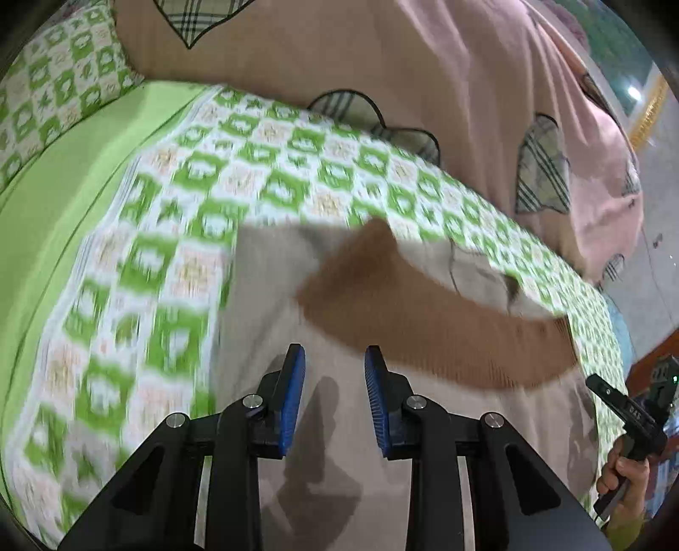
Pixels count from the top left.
Relative to the camera, the spot at (249, 218) sits at a depth of 8 inches.
Taking the spot at (353, 496) as the reference, the spot at (548, 227) is farther away by 11 inches.
Comparing how far the spot at (206, 182) and the spot at (249, 435) are from the camera, the farther is the spot at (206, 182).
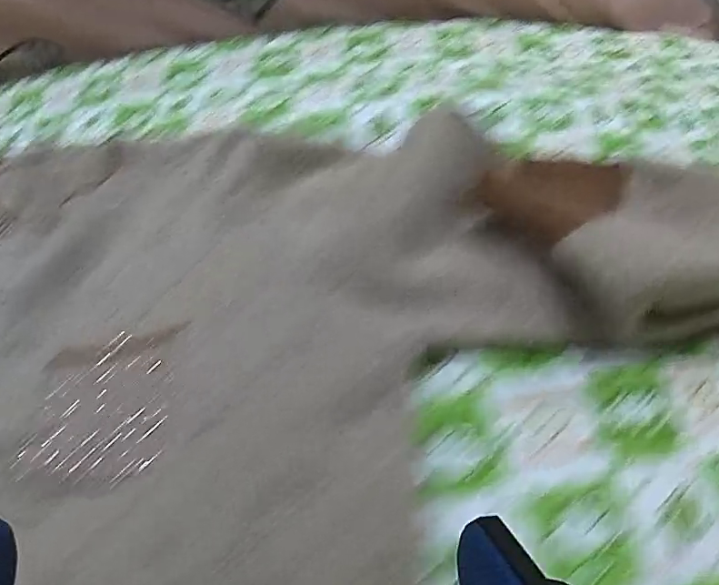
Relative to the camera, the spot at (10, 298) sits at a depth of 12 inches.
Comparing how far the spot at (514, 505) and the spot at (579, 239) are from the camera, the farther is the spot at (579, 239).
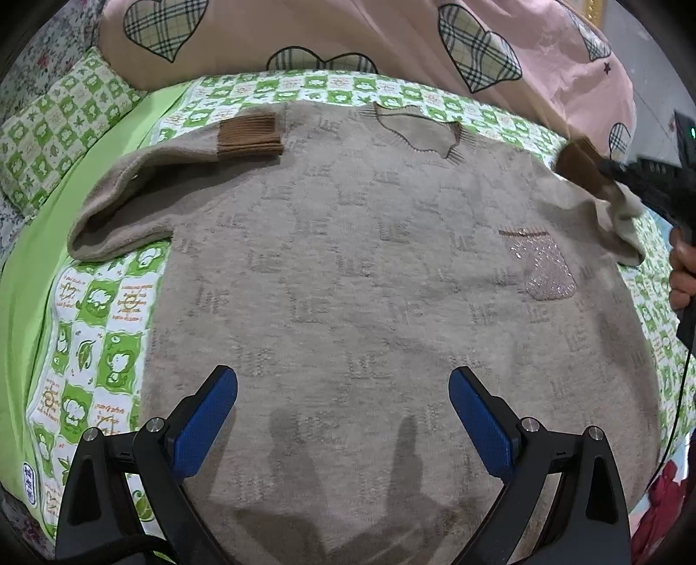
Relative to the camera, the spot at (349, 119) sits at a depth of 11 inches.
Comparing how far the spot at (475, 153) and the spot at (164, 353) are from the camera, the farther is the spot at (475, 153).
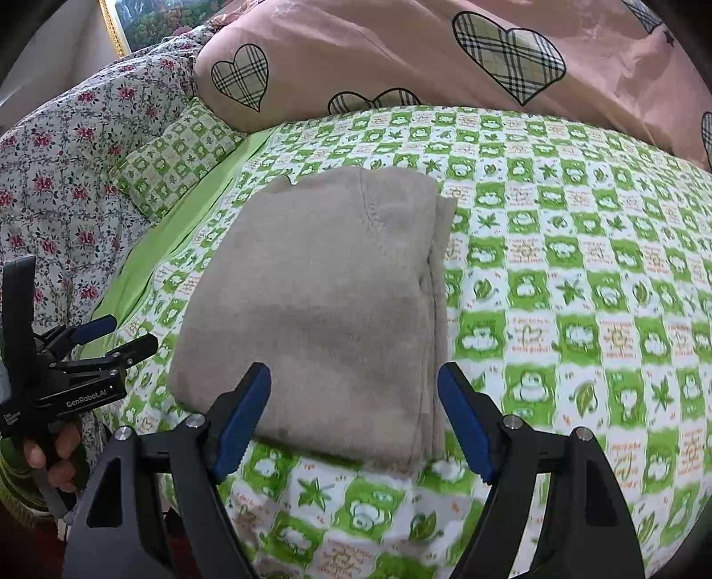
Relative to the camera, the spot at (256, 322) sits at a depth of 8 inches.
Comparing how far the spot at (136, 407) and the spot at (385, 350) are from the camera, the farther is the spot at (136, 407).
